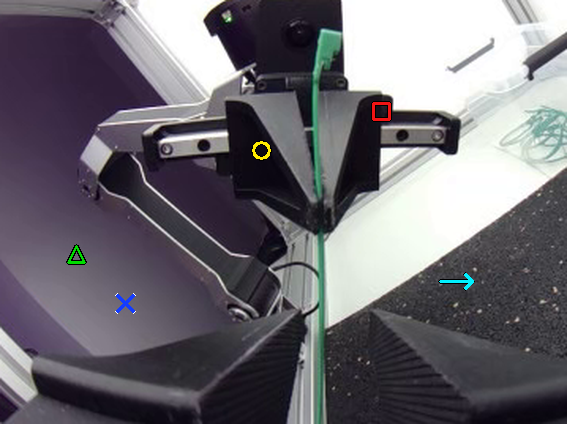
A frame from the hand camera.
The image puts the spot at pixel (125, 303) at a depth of one thousand four hundred thirteen millimetres.
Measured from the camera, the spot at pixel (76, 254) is one thousand three hundred twenty-three millimetres away.
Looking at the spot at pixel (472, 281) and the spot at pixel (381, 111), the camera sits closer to the spot at pixel (381, 111).
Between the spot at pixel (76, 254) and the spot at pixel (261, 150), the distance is one thousand four hundred sixty-one millimetres.
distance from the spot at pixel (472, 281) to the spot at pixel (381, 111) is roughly three hundred six millimetres
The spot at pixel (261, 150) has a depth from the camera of one hundred sixty-two millimetres.
